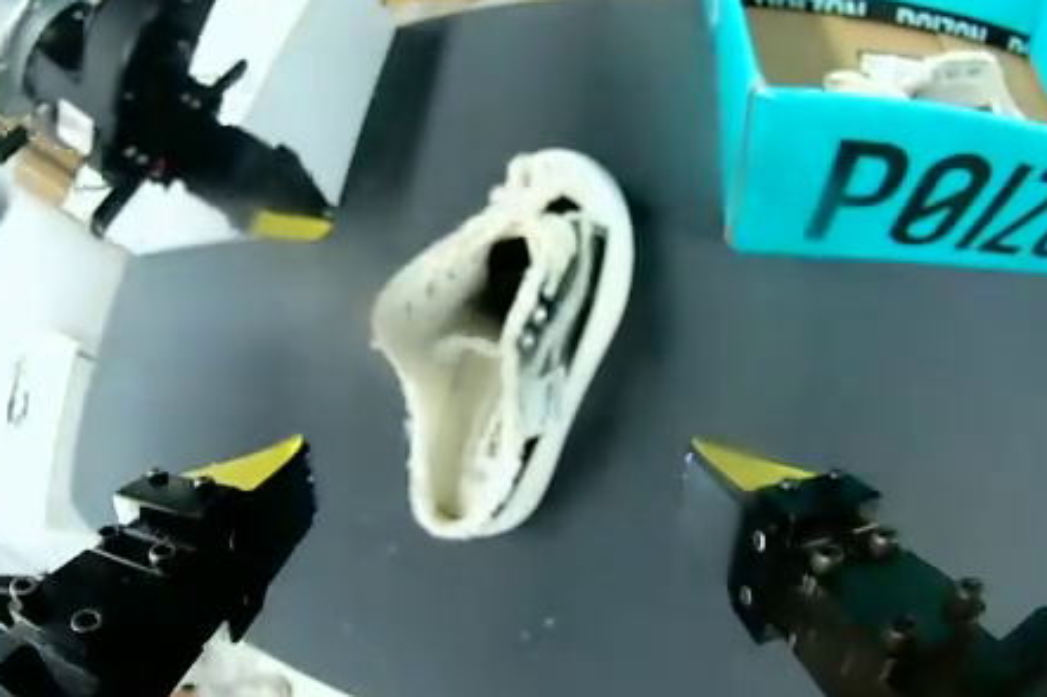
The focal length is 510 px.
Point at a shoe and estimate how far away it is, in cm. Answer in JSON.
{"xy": [512, 330], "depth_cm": 23.8}
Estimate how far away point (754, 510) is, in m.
0.071
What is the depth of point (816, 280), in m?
0.292
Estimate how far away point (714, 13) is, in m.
0.308
